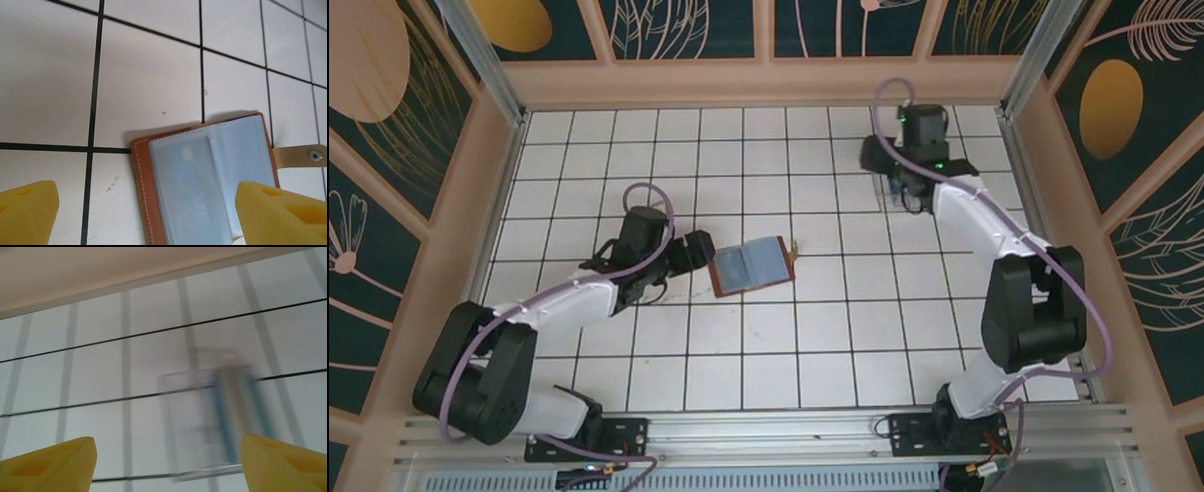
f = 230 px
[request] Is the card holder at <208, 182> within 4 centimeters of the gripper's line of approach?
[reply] Nope
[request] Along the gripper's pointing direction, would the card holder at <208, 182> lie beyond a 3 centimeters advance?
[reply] Yep
